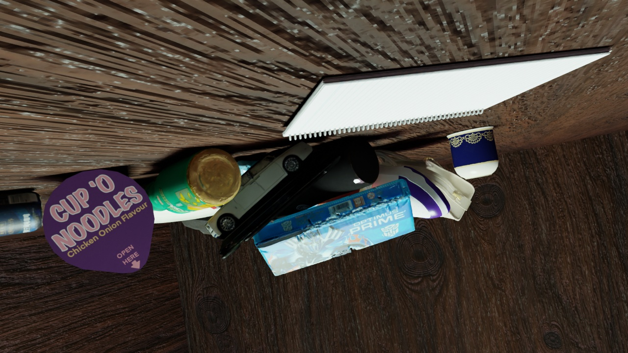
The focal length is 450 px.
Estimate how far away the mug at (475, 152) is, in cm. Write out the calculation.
Edge pixels: (470, 129), (480, 177)
Actual size ≈ 9.6 cm
Size in pixels = √((480 - 470)² + (177 - 129)²) = 49 px
Depth = focal length × actual size / size in pixels = 450 × 9.6 / 49 = 88.2 cm
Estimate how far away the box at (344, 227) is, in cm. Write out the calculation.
Edge pixels: (260, 253), (410, 203)
Actual size ≈ 24.6 cm
Size in pixels = √((410 - 260)² + (253 - 203)²) = 158 px
Depth = focal length × actual size / size in pixels = 450 × 24.6 / 158 = 70.1 cm
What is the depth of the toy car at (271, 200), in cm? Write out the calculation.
Edge pixels: (219, 253), (334, 148)
Actual size ≈ 20.3 cm
Size in pixels = √((334 - 219)² + (253 - 148)²) = 156 px
Depth = focal length × actual size / size in pixels = 450 × 20.3 / 156 = 58.6 cm
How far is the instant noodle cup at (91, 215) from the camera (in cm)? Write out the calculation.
Edge pixels: (42, 221), (153, 221)
Actual size ≈ 14.7 cm
Size in pixels = 153 - 42 = 111 px
Depth = focal length × actual size / size in pixels = 450 × 14.7 / 111 = 59.6 cm
